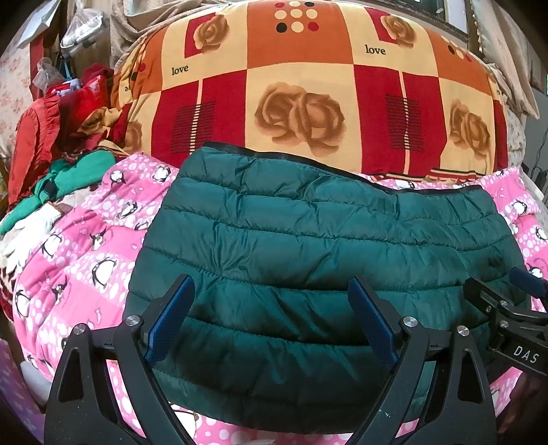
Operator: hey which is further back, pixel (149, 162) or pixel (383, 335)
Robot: pixel (149, 162)
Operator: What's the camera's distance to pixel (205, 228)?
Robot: 168 millimetres
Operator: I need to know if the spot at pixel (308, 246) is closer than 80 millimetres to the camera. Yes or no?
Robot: no
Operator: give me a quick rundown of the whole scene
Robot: A dark green quilted padded item is spread out in the middle, on pink fabric printed with penguins. Behind it is a patterned textile in orange, tan and dark red with roses and dots, and there are red and green fabrics piled at the left. Black gripper parts with blue sections reach in from the bottom and right edges.
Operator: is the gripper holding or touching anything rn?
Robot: Looks like the dark green quilted item
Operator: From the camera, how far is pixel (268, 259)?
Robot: 152 millimetres
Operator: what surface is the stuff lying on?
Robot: It's lying on pink fabric with a penguin print.
